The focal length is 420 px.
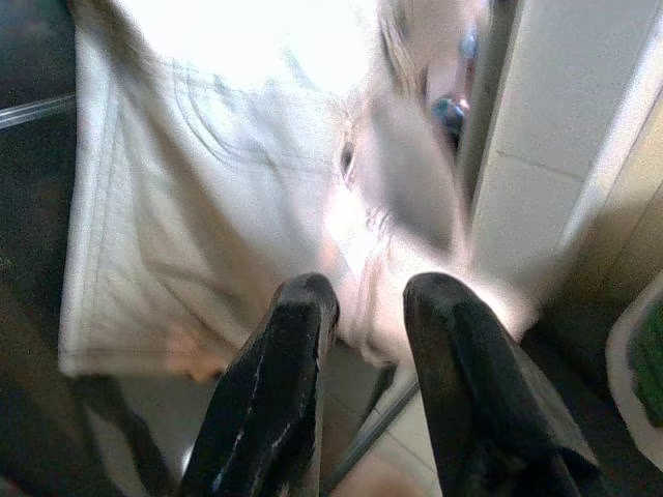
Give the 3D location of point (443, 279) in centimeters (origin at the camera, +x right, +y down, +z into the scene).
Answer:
(2.3, 0.7, 9.1)

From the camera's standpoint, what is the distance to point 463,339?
0.222ft

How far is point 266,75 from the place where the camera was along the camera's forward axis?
0.157 meters

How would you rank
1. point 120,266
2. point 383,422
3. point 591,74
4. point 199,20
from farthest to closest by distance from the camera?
1. point 383,422
2. point 591,74
3. point 120,266
4. point 199,20

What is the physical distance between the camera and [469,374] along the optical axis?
6.4 cm

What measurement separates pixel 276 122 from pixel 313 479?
0.129 metres

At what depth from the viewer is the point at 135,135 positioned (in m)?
0.164

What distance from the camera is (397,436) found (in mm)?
826

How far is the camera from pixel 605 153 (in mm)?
509

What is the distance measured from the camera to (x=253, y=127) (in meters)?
0.161

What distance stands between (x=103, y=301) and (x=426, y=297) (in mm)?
178

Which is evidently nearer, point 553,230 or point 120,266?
point 120,266

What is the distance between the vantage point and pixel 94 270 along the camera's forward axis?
0.195m

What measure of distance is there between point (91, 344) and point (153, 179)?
101mm

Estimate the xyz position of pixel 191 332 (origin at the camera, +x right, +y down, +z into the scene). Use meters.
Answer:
(-0.081, 0.048, 0.238)

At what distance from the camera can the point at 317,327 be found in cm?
7.4

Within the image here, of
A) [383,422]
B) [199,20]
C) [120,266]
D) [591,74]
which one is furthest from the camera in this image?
[383,422]

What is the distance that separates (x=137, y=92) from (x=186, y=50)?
2.6 centimetres

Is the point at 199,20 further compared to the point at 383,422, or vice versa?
the point at 383,422

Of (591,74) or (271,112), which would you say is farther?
(591,74)

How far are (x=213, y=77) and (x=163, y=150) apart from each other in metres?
0.036

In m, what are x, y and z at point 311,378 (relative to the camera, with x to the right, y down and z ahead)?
(-0.004, 0.020, 0.065)

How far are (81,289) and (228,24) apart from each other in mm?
138
